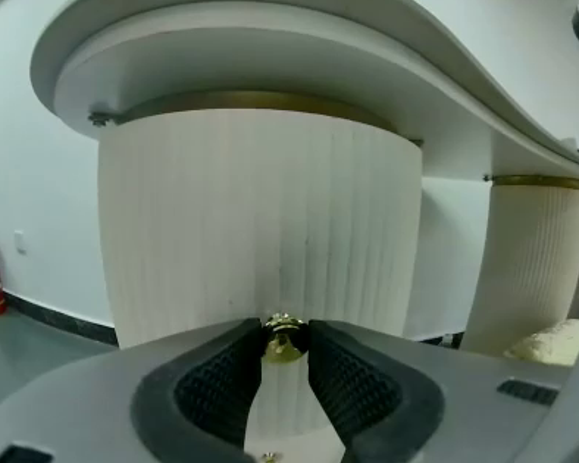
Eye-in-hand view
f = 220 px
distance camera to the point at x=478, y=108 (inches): 5.5
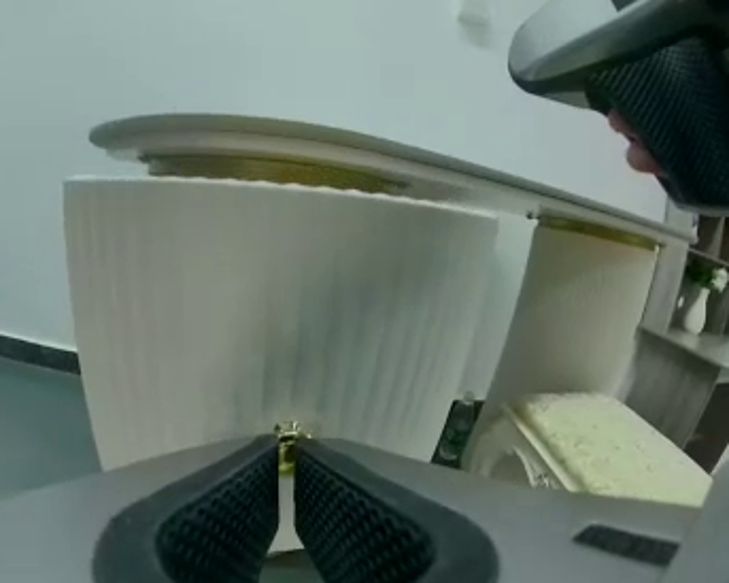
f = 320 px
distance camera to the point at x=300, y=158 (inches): 11.2
